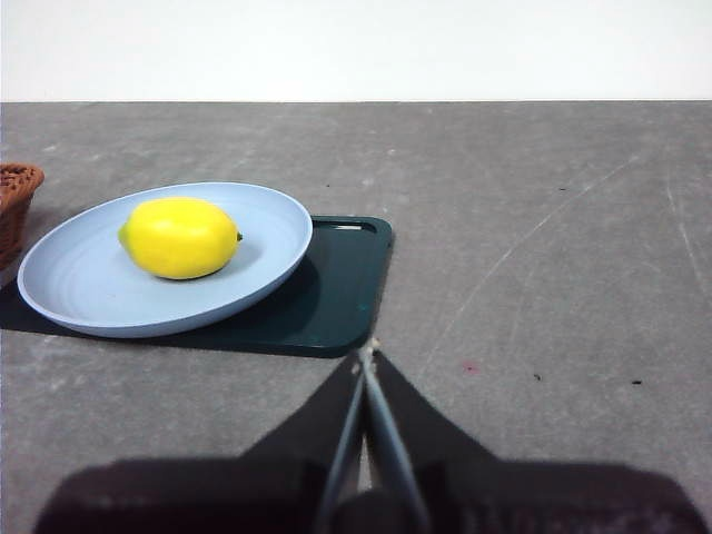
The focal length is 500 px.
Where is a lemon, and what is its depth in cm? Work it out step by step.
Location: (179, 238)
Edges: (179, 197), (179, 279)
Span in the image = 279 - 197 = 82 px
Real span ~ 5.7 cm
Distance from the camera = focal length * real span / span in the image = 500 * 5.7 / 82 = 34.8 cm
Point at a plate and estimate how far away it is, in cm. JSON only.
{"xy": [67, 292], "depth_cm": 34.3}
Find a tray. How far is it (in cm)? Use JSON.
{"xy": [328, 294], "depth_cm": 34.8}
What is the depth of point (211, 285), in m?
0.35
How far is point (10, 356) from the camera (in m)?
0.31
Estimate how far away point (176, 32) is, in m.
0.72
